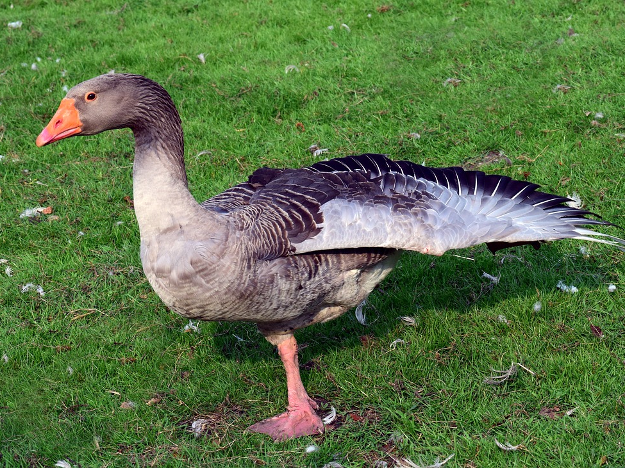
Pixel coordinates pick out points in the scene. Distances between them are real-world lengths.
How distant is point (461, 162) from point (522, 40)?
2460 millimetres

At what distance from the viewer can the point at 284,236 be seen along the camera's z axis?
12.3 feet

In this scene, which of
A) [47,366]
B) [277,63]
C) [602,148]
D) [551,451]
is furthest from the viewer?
[277,63]

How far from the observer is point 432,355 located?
15.3ft

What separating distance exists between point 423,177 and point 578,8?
538 cm

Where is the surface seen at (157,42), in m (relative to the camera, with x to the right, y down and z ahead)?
(-1.87, -2.31, 8.79)

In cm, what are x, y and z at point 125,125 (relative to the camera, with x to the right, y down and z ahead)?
(-95, -55, 370)

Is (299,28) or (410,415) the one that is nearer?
(410,415)

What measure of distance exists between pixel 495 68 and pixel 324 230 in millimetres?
4760

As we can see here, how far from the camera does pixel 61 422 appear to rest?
14.3ft

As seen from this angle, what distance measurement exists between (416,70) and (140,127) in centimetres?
482

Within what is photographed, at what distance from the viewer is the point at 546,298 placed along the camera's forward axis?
4.95 meters

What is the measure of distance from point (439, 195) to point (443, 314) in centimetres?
111

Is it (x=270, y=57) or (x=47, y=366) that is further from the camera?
(x=270, y=57)

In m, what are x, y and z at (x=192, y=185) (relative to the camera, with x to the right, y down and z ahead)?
(-1.06, -0.43, 6.44)

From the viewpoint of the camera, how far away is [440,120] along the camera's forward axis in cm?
706

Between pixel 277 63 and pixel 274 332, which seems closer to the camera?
pixel 274 332

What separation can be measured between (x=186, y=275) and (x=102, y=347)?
1685 millimetres

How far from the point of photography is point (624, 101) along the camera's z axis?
6.89 meters

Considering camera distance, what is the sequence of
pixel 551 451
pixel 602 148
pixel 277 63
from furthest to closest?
pixel 277 63, pixel 602 148, pixel 551 451

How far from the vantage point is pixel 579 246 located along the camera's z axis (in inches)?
213

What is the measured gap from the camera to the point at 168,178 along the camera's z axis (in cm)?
362

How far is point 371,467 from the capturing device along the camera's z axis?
13.1 feet
